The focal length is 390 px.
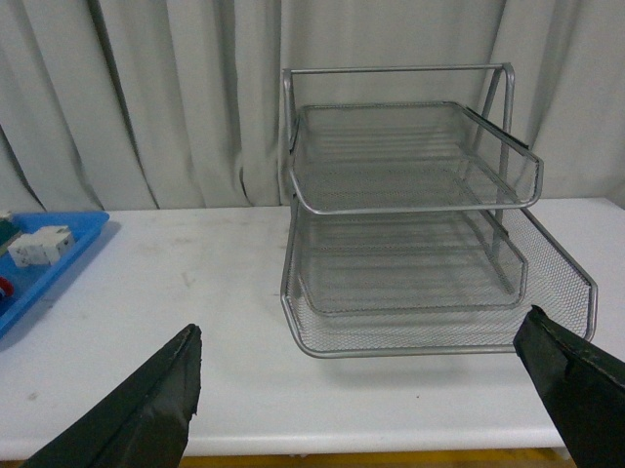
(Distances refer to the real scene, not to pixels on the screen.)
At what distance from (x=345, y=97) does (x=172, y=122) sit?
294mm

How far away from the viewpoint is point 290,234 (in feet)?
1.29

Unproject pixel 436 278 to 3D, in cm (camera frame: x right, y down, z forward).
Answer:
(17.1, 5.5, 53.9)

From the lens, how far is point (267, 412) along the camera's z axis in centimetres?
37.6

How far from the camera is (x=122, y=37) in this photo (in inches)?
22.16

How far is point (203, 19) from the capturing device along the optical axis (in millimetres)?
554

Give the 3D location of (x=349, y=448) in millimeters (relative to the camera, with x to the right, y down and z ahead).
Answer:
(33, 190, 349)

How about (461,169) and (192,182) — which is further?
(192,182)

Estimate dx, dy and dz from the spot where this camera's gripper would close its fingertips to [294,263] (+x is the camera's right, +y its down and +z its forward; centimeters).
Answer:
(-2.6, 0.1, 27.2)

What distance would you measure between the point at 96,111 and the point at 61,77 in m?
0.06

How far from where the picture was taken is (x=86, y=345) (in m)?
0.47

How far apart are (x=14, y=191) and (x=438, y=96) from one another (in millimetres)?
781

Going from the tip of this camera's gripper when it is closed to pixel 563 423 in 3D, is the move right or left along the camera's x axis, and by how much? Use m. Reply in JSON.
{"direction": "right", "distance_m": 0.047}

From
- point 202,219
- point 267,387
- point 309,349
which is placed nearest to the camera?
point 309,349

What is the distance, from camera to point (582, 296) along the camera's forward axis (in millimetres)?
314

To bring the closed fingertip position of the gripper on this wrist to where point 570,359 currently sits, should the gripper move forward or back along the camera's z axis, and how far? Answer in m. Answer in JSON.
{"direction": "back", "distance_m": 0.020}

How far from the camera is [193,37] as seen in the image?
0.57 meters

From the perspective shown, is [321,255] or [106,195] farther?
[106,195]

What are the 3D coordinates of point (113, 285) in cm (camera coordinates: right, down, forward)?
(-29.1, 6.8, 56.4)

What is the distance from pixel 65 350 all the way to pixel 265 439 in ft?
0.91

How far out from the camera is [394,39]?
23.48 inches

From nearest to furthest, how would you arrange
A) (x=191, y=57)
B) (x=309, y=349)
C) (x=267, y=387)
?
(x=309, y=349) → (x=267, y=387) → (x=191, y=57)

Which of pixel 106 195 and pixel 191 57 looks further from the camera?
pixel 106 195

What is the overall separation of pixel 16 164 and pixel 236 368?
0.59m

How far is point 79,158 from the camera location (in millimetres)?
682

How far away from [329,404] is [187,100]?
0.49 metres

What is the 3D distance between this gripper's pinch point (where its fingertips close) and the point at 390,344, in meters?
0.23
